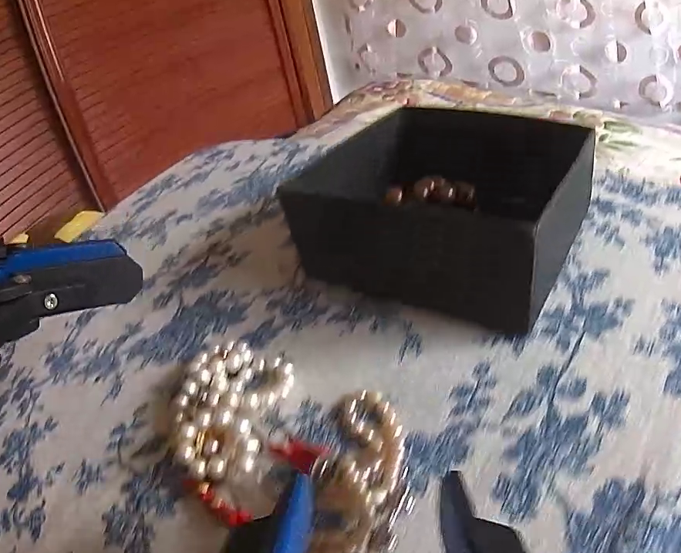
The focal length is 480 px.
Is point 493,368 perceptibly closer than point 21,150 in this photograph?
Yes

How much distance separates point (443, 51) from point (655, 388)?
215.5cm

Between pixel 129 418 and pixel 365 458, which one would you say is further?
pixel 129 418

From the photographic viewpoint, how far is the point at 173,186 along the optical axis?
44.8 cm

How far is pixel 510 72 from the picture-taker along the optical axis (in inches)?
73.97

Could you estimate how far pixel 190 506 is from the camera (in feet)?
0.53

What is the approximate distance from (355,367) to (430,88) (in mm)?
1363

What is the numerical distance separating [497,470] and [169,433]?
0.462 ft

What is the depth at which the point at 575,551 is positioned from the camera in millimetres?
117

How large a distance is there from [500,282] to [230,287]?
0.519ft

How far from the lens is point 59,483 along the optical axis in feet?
0.60

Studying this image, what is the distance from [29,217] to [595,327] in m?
0.98

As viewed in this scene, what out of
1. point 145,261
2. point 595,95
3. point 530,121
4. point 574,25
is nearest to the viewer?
point 530,121

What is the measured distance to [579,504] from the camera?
13.0 cm

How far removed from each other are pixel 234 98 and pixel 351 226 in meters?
1.12

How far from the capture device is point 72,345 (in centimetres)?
27.2

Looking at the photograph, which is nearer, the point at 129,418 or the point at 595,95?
the point at 129,418

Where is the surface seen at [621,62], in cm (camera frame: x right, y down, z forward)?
(110.8, -95.1, 157.6)

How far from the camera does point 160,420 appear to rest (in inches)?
7.98

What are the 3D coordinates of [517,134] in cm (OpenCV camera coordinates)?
(10.2, -8.8, 26.3)

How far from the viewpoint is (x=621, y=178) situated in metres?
0.29

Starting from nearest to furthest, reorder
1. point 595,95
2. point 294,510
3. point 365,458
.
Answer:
point 294,510 → point 365,458 → point 595,95

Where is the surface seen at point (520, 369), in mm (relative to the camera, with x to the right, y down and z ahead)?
(74, 36, 182)
